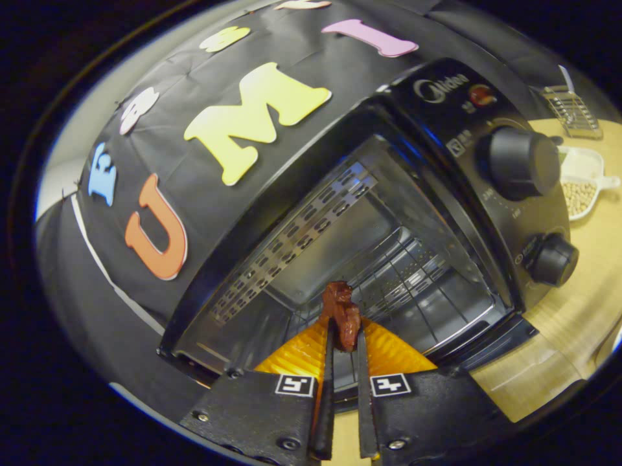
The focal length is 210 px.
In terms of distance to the camera, between the spot at (343, 235) and the spot at (264, 149) the larger belongs to the spot at (264, 149).
The segment joining the spot at (403, 291) and the open toaster oven located at (342, 246) has a length of 5.2 inches.
The distance separating the spot at (362, 350) and the spot at (354, 232) is roughly 8.7 inches.
